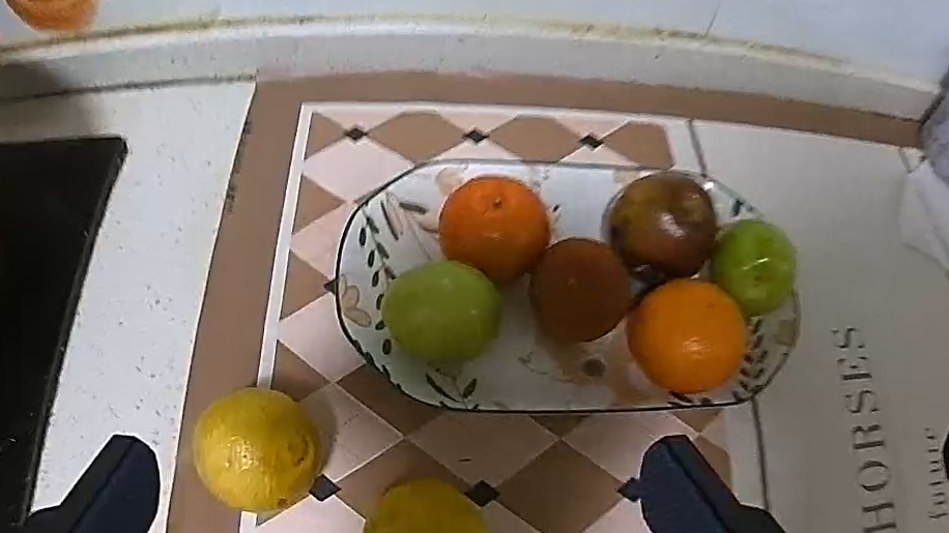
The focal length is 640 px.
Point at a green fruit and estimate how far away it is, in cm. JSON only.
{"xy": [440, 311], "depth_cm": 30.9}
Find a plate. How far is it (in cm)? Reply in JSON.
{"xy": [526, 372], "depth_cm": 33.9}
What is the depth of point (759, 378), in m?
0.312
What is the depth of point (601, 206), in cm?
38.6
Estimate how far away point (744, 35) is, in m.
0.421
